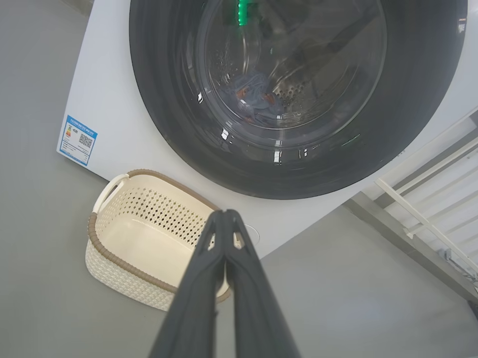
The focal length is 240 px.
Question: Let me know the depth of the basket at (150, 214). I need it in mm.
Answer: 579 millimeters.

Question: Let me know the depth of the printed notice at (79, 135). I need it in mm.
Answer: 516 millimeters.

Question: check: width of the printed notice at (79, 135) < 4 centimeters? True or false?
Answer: False.

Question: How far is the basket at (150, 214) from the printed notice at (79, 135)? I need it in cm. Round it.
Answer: 23 centimeters.

